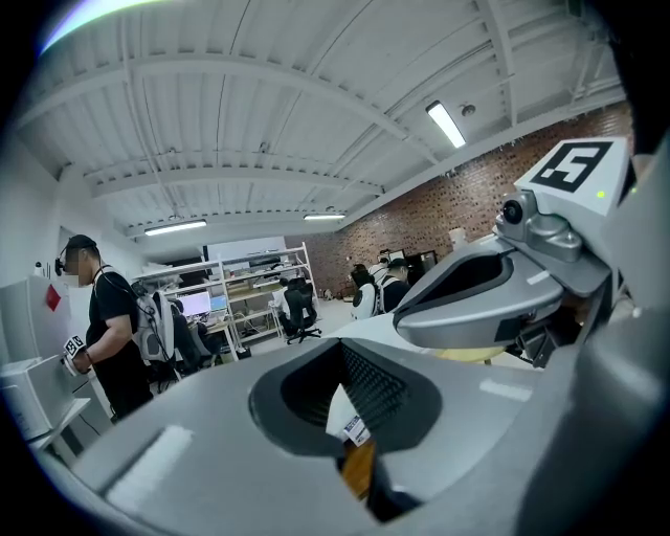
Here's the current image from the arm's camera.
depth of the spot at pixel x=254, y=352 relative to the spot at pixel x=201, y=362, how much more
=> The spot at pixel x=254, y=352 is more remote from the camera than the spot at pixel x=201, y=362 by 1.16 metres.
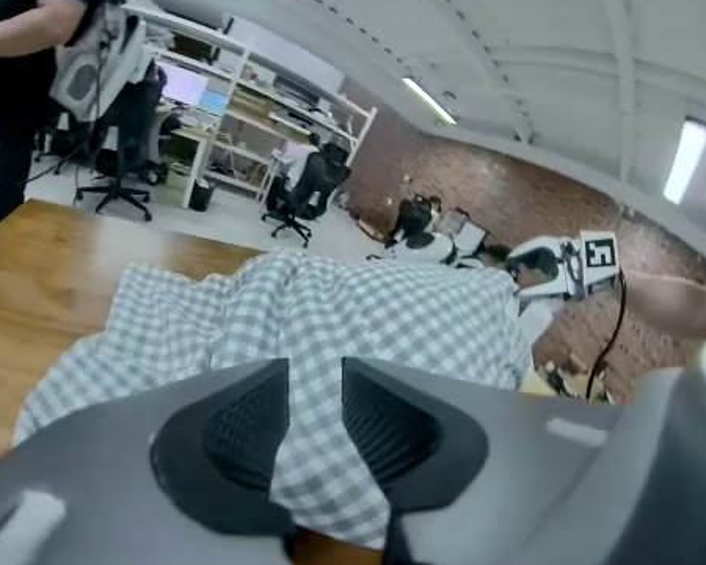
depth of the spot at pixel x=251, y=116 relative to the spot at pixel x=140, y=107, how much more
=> The spot at pixel x=251, y=116 is more remote from the camera than the spot at pixel x=140, y=107 by 1.32 metres.
